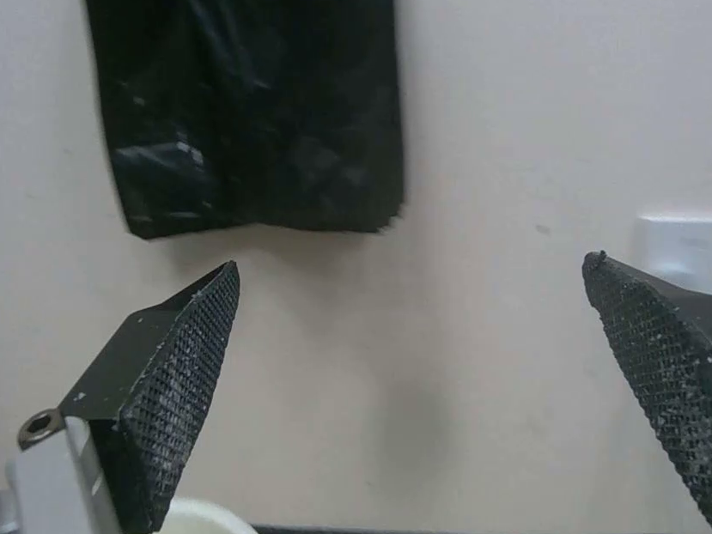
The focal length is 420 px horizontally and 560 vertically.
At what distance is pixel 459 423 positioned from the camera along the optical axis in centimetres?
53.3

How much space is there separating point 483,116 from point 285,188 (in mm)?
216

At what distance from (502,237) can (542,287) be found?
66mm

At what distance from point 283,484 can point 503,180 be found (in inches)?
16.72

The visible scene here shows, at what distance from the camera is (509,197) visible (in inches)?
17.88

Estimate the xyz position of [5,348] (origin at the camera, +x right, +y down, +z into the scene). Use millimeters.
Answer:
(-484, 85, 594)

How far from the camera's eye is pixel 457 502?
557mm

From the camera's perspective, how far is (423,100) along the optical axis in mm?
441

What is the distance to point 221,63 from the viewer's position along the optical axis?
1.355 feet

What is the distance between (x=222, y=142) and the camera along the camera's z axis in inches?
17.13

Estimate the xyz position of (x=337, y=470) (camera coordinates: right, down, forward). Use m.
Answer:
(-0.026, 0.211, 0.576)

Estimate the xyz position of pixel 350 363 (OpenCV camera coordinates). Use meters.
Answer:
(-0.006, 0.093, 0.538)

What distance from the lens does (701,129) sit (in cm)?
40.3

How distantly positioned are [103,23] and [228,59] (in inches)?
4.43

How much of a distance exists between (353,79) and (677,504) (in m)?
0.55

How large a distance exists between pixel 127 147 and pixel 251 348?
0.23m

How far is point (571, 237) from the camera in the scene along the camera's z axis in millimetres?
452

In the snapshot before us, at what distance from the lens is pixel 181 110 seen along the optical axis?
1.402 feet
